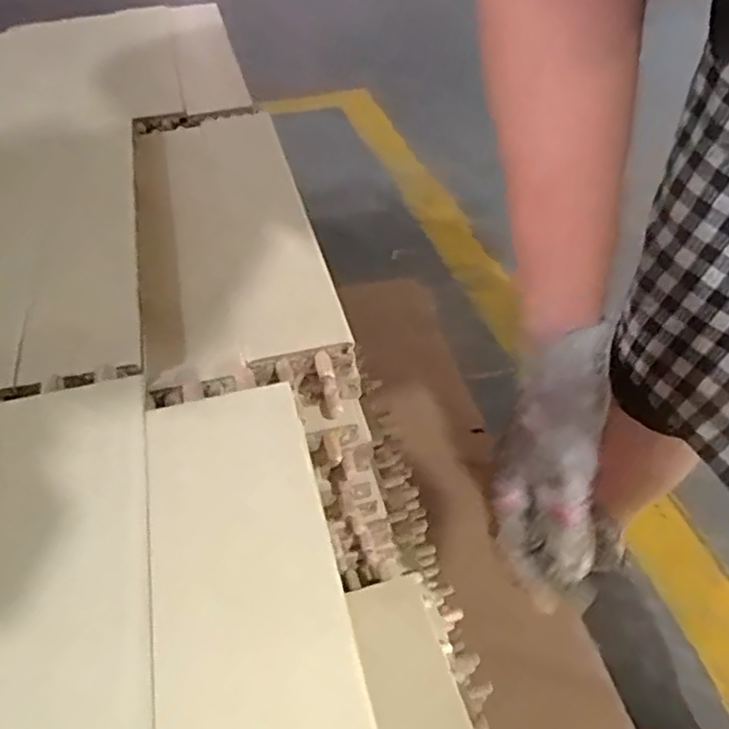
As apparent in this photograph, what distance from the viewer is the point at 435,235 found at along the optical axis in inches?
64.82

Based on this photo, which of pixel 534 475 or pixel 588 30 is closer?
pixel 588 30

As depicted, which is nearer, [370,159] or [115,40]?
[115,40]

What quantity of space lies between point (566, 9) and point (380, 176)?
5.423ft

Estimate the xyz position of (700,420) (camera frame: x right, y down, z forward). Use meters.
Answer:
(0.267, 0.044, 0.543)

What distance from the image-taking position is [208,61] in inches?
26.80

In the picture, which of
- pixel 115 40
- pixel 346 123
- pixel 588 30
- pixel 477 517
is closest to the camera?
pixel 588 30

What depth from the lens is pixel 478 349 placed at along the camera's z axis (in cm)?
109.1

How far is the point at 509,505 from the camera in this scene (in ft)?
1.221

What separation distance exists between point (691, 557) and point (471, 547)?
1.276 feet

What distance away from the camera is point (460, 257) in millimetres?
1604

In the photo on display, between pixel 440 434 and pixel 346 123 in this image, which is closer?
pixel 440 434

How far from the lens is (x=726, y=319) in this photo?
0.515m

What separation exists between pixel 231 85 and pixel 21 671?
0.619m

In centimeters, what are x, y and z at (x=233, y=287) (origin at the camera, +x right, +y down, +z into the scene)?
(-7.4, -4.3, 38.4)

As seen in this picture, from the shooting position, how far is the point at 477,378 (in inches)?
42.28

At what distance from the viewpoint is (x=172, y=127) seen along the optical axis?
0.544 metres

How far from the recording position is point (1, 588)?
20.4 centimetres

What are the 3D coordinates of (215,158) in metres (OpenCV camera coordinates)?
(-0.108, -0.149, 0.494)

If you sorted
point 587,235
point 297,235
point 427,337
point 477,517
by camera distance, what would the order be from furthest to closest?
point 427,337
point 477,517
point 297,235
point 587,235

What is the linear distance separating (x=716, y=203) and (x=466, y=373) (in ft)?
2.004

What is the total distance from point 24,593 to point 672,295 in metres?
0.495

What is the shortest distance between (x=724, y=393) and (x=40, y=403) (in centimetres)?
48.7
